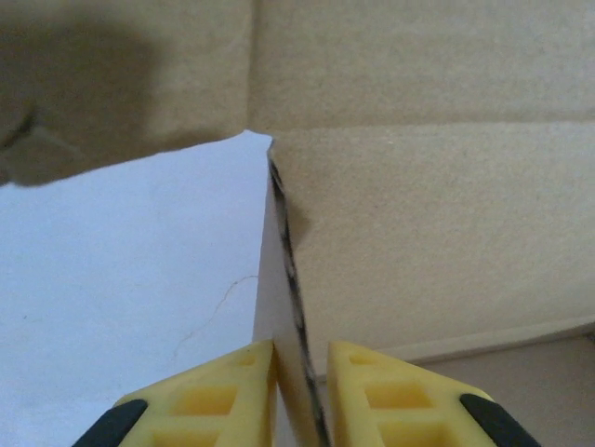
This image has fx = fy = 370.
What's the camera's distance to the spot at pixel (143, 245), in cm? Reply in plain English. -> Approximately 27.4 cm.
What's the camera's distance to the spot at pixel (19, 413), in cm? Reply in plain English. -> Approximately 20.2 cm.
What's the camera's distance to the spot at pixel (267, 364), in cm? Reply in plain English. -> Approximately 7.8 cm.
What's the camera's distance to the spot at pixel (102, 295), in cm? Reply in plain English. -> Approximately 24.7 cm.
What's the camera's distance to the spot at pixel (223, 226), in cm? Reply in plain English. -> Approximately 29.7 cm.
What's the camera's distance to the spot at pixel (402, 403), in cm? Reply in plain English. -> Approximately 7.1 cm.
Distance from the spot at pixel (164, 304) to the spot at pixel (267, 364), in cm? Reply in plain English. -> I'd say 19.6 cm.
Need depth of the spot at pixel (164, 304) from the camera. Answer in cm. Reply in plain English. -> Around 25.2 cm.
